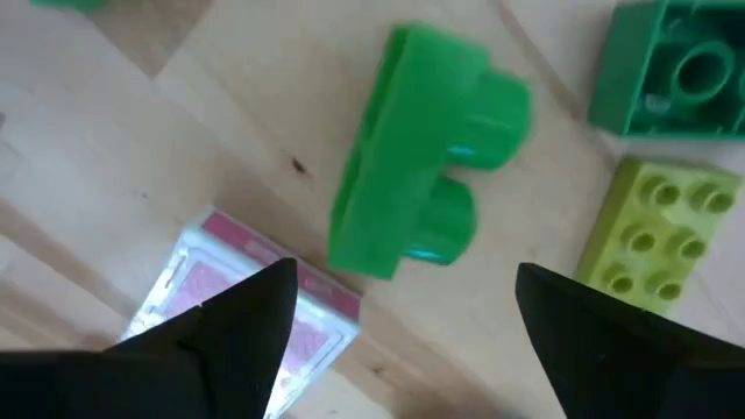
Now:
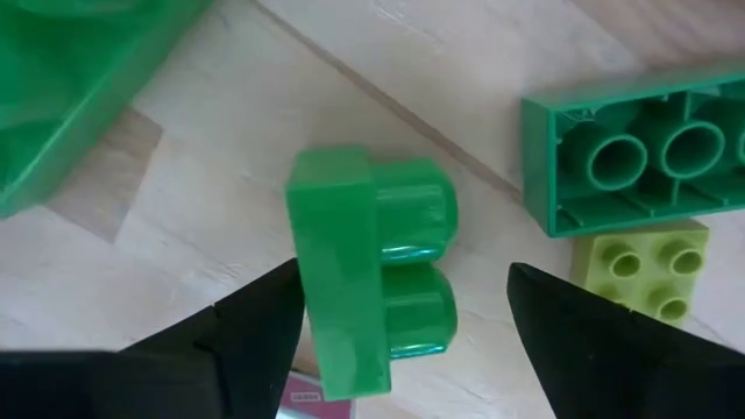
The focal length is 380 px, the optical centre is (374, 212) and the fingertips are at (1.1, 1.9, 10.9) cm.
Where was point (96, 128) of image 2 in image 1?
out of view
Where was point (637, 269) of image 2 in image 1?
[674, 200]
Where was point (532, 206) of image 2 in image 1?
[600, 114]
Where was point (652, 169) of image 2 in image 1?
[726, 91]
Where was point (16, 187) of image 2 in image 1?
out of view
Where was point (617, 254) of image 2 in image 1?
[661, 182]
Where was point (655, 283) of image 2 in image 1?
[681, 224]
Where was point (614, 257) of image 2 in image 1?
[657, 186]
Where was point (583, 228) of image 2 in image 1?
[654, 134]
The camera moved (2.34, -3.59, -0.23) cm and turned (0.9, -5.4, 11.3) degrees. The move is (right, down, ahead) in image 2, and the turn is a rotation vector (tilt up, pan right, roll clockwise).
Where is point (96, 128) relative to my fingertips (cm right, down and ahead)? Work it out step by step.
Same point in image 1: out of view, so can't triangulate
Estimated depth ≈ 10.2 cm
Right of the camera = (x − centre x) × depth / focal length = (96 − 374) × 10.2 / 380 = -7.5 cm
Down from the camera = (y − centre y) × depth / focal length = (128 − 212) × 10.2 / 380 = -2.3 cm
From the fingertips = (right, down, depth) − fingertips = (-7.5, -2.3, 10.2) − (1.1, 1.9, 10.9) = (-8.6, -4.2, -0.7) cm
Between the fingers? no
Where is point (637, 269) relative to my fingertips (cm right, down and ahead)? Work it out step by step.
Same point in image 1: (674, 200)
Lens distortion: small
Without the rotation = (674, 200) rotated by (-0.9, 5.4, -11.3) degrees = (728, 138)
Shift in y = 138 − 269 = -131 px
Pixels from centre = 138 − 212 = -74 px
Depth = (focal length × move down − pixels from centre × move ahead) / shift = (380 × (-3.59) − (-74) × (-0.23)) / (-131) = (-1364.2 − 17.02) / (-131) = -1381.22 / (-131) = 10.5 cm
Right of the camera = (x − centre x) × depth / focal length = (637 − 374) × 10.5 / 380 = 7.3 cm
Down from the camera = (y − centre y) × depth / focal length = (269 − 212) × 10.5 / 380 = 1.6 cm
From the fingertips = (right, down, depth) − fingertips = (7.3, 1.6, 10.5) − (1.1, 1.9, 10.9) = (6.2, -0.3, -0.4) cm
Between the fingers? no
